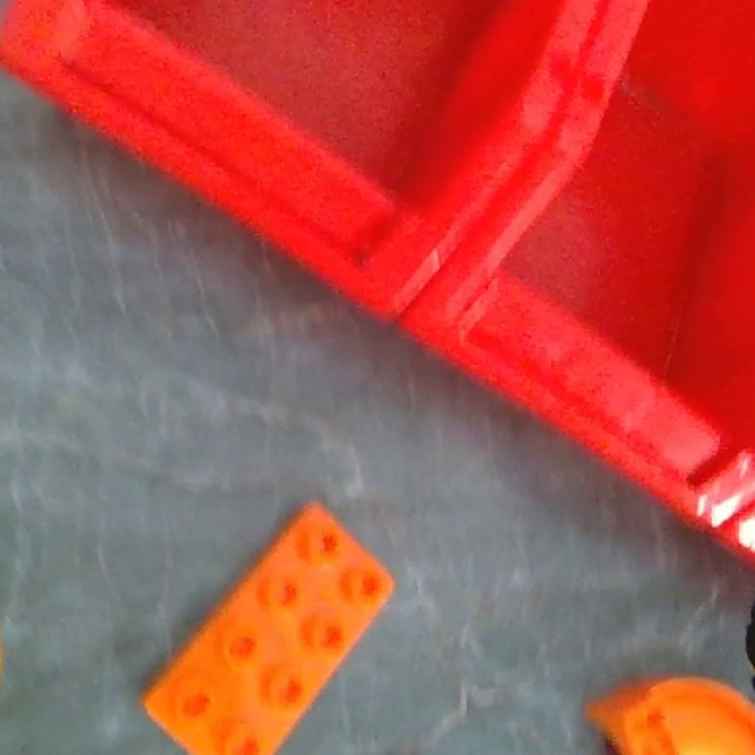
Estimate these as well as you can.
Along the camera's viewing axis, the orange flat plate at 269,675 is 18.8 cm out.
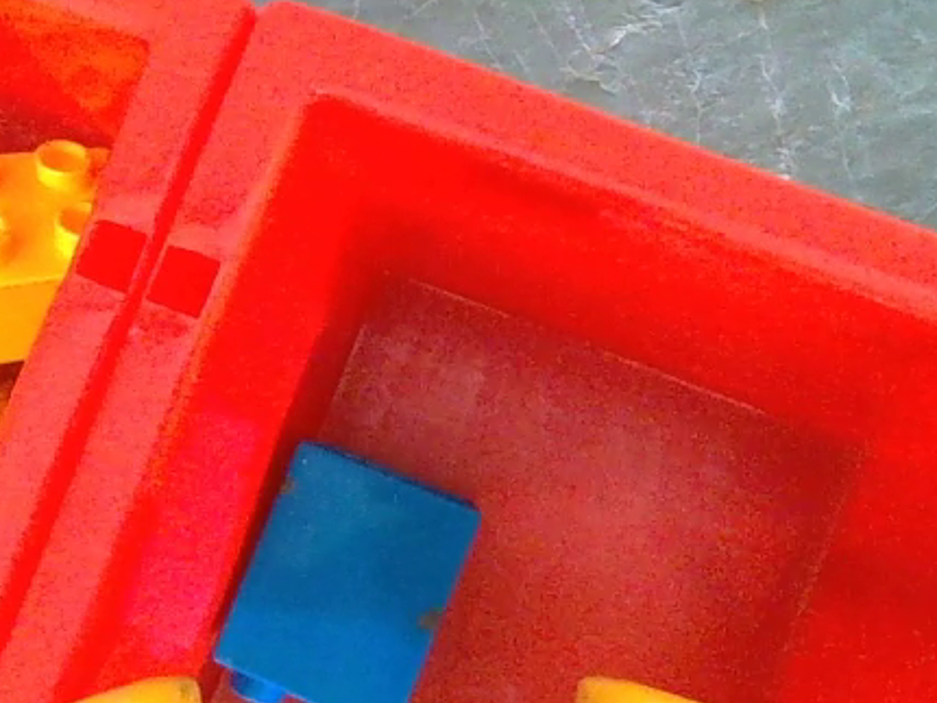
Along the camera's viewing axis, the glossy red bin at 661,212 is 9.2 cm out.
